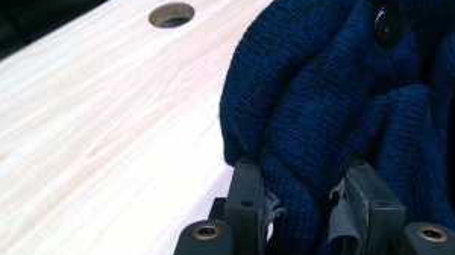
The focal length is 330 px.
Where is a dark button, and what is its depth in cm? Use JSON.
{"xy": [389, 20], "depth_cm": 11.0}
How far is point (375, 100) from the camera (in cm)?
10.4
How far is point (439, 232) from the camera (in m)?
0.067
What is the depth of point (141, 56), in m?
0.318
